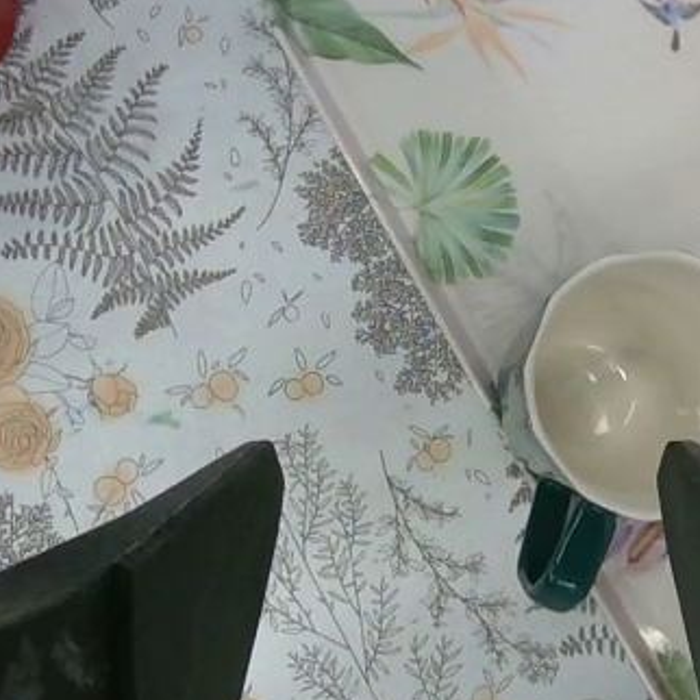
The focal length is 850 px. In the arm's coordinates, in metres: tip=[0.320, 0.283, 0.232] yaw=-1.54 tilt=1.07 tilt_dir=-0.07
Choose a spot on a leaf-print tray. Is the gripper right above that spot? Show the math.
Leaf-print tray: pixel (531, 25)
Going straight down, the gripper lands at: (382, 496)
Offset right in the image ≈ 0.065 m
Offset up in the image ≈ 0.215 m
Image right, in the arm's axes = (cos(yaw), sin(yaw)) = (cos(-1.54), sin(-1.54)) = (0.031, -1.000)
Image up, in the arm's axes = (-sin(yaw), cos(yaw)) = (1.000, 0.031)
Move = offset right * image right + offset up * image up = 0.065 * (0.031, -1.000) + 0.215 * (1.000, 0.031) = (0.217, -0.058) m
Goal = tip + move = (0.320, 0.283) + (0.217, -0.058) = (0.537, 0.225) m
Distance to move = sqrt(0.217^2 + (-0.058)^2) = 0.225 m
Lined up (within 0.02 m)? 0.225 >= 0.02, so no
